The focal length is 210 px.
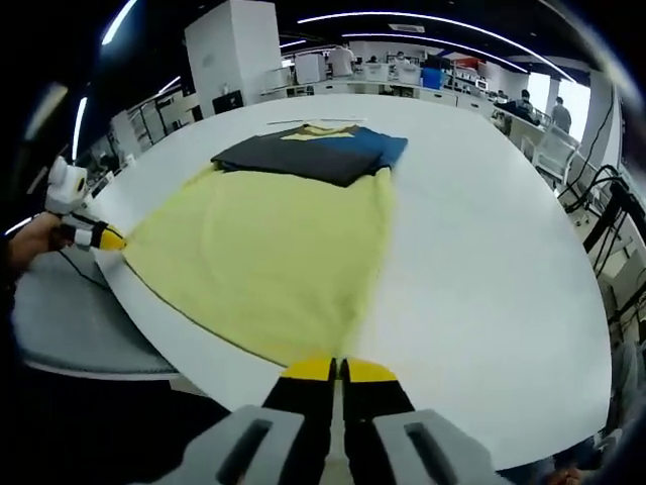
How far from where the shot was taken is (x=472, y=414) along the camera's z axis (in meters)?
0.084

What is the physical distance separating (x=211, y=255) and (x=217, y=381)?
4.83 inches

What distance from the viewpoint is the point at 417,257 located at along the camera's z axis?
16.7 cm

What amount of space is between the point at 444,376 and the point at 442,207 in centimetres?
17.1

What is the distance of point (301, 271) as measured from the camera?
165 mm

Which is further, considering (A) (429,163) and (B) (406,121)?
(B) (406,121)

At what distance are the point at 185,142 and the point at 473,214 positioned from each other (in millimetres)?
1014

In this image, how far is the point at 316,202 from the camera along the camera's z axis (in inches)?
8.80

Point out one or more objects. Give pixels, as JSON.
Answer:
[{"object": "chair", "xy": [554, 154]}]

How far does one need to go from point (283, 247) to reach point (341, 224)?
2.28 inches

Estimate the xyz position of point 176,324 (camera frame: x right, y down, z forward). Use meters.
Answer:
(-0.137, 0.057, 0.140)

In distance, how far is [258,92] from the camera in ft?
6.897

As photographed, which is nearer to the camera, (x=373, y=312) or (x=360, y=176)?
(x=373, y=312)

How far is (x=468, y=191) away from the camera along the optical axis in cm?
22.6

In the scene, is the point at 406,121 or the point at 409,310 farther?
the point at 406,121

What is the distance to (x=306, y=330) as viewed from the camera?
13.2 cm

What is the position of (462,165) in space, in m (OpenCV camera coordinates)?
(0.208, -0.151, 0.276)

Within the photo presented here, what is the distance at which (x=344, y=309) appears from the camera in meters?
0.141
